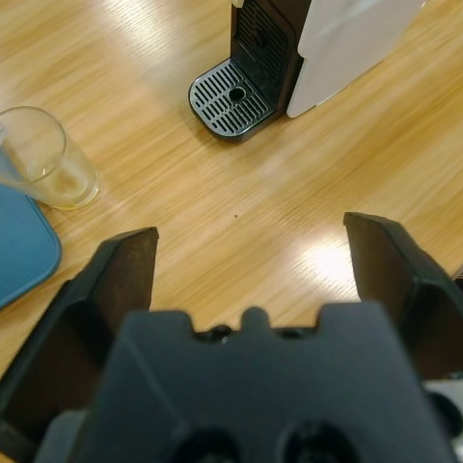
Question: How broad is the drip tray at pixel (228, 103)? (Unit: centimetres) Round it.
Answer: ~7 cm

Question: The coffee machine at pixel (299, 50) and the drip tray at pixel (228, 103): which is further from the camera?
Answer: The drip tray

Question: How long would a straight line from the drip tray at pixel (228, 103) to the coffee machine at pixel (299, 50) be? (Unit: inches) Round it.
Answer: ~4 in

